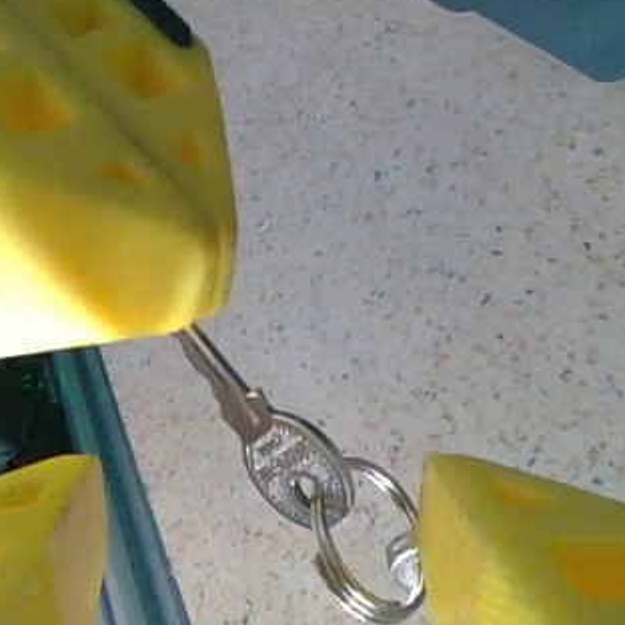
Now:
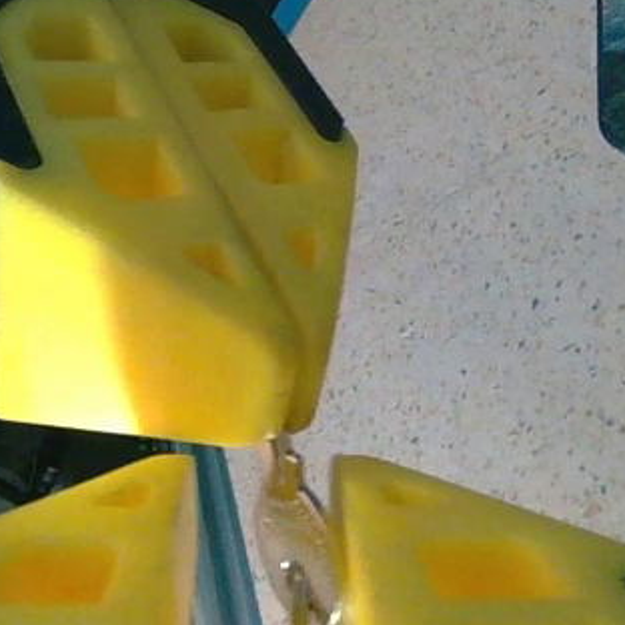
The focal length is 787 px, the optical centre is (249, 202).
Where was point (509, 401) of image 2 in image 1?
[361, 273]
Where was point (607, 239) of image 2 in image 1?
[437, 102]
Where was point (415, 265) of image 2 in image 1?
[267, 159]
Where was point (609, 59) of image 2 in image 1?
out of view
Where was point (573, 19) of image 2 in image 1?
out of view
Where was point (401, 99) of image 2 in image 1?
out of view
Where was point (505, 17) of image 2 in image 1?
out of view
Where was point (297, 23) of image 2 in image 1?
out of view
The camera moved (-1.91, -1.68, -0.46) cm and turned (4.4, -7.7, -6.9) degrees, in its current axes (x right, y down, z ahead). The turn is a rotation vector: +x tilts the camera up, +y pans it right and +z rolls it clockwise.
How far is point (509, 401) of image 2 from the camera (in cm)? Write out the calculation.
Same point in image 1: (361, 273)
Lens distortion: small
Corrected for the turn = (361, 273) rotated by (-4.4, 7.7, 6.9) degrees = (460, 357)
Shift in x = 460 − 509 = -49 px
Pixels from centre = 460 − 249 = 211 px
Depth = (focal length × move right − pixels from centre × move ahead) ÷ shift = (787 × (-1.91) − 211 × (-0.46)) ÷ (-49) = (-1503.17 − (-97.06)) ÷ (-49) = -1406.11 ÷ (-49) = 28.7 cm
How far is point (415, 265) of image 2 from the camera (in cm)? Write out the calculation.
Same point in image 1: (267, 159)
Lens distortion: small
Corrected for the turn = (267, 159) rotated by (-4.4, 7.7, 6.9) degrees = (375, 228)
Shift in x = 375 − 415 = -40 px
Pixels from centre = 375 − 249 = 126 px
Depth = (focal length × move right − pixels from centre × move ahead) ÷ shift = (787 × (-1.91) − 126 × (-0.46)) ÷ (-40) = (-1503.17 − (-57.96)) ÷ (-40) = -1445.21 ÷ (-40) = 36.1 cm
